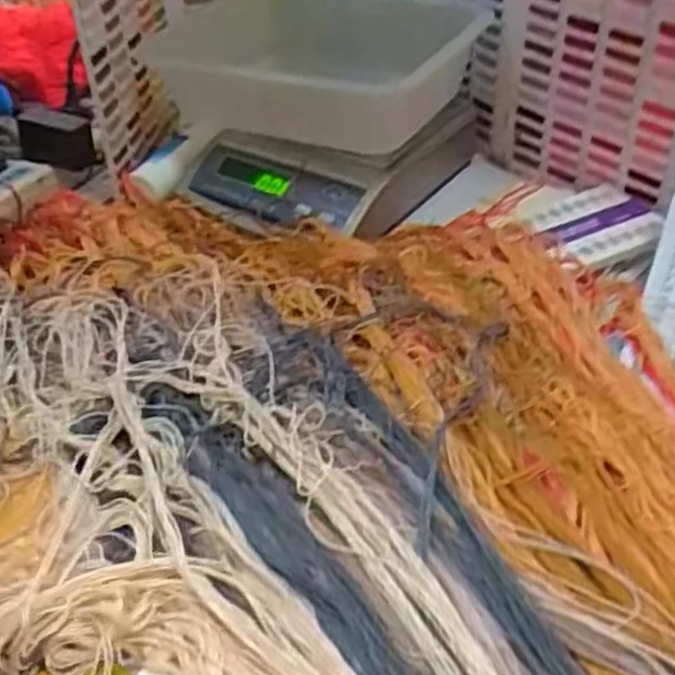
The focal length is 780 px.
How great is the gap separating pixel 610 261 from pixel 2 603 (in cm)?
47.1

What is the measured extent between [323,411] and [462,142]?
14.68 inches

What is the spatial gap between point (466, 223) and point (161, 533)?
1.169 feet

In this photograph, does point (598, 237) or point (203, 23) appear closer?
point (598, 237)

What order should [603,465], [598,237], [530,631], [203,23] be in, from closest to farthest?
[530,631], [603,465], [598,237], [203,23]

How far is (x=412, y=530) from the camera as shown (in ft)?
1.355

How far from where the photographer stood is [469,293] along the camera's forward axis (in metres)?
0.546

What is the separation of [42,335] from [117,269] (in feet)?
0.288

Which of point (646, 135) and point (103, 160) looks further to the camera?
point (103, 160)

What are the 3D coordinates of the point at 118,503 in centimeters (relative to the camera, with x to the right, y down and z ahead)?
(-12.7, 9.6, 44.7)

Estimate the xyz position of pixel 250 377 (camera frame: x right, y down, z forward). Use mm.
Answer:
(-56, 25, 495)

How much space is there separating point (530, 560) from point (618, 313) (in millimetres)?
237

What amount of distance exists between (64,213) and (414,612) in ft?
1.650

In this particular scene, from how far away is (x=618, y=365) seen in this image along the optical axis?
0.533 metres

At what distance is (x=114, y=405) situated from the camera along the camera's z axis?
1.645 feet

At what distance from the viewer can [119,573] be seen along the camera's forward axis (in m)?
0.413

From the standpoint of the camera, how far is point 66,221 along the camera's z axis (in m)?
0.693

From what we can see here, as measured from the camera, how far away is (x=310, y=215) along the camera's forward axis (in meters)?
0.649

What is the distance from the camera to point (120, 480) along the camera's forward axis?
0.462m

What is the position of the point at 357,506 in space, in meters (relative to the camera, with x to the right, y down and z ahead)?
(0.011, 0.094, 0.428)

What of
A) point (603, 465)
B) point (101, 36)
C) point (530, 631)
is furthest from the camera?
point (101, 36)

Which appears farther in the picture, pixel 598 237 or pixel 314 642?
pixel 598 237

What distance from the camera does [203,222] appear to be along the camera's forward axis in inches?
26.93
